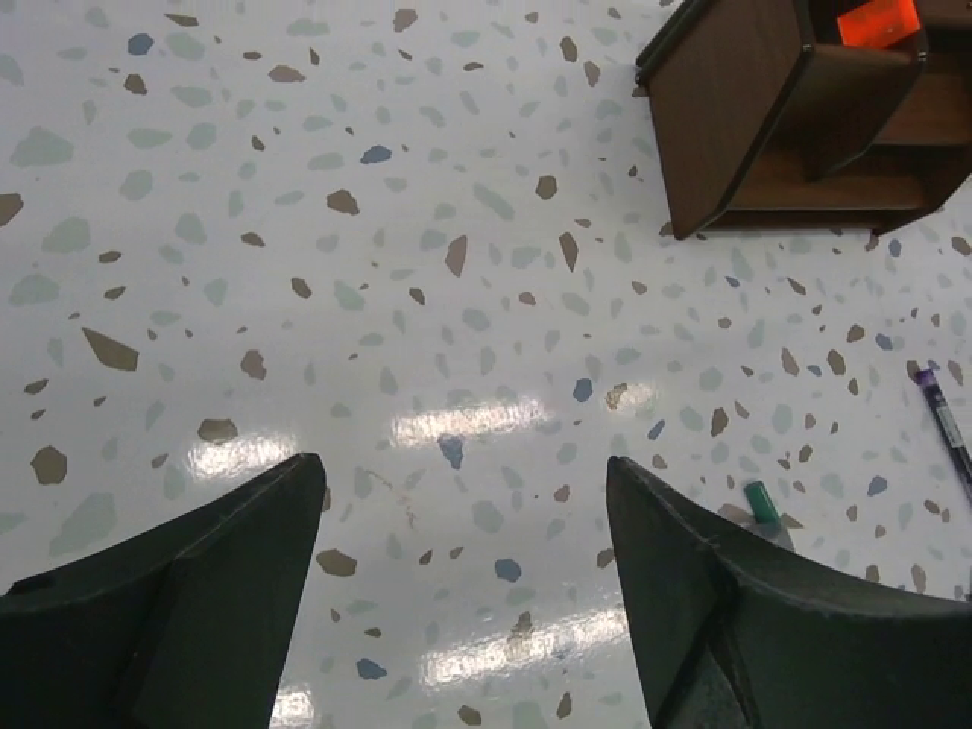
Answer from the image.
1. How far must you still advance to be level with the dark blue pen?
Approx. 19.8 centimetres
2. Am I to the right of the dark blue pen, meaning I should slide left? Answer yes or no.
No
